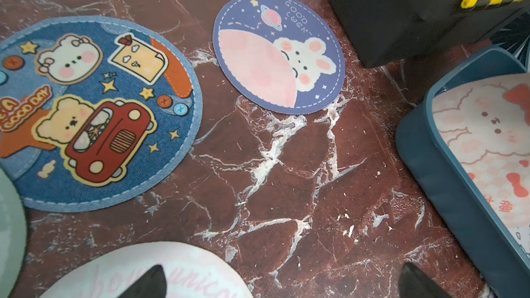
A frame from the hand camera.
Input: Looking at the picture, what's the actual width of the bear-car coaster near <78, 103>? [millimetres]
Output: around 180 mm
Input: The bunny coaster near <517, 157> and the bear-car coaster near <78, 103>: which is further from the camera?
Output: the bunny coaster
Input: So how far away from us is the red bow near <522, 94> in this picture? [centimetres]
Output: around 27.6 cm
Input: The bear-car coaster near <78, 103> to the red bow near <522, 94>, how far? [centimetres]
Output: around 46.8 cm
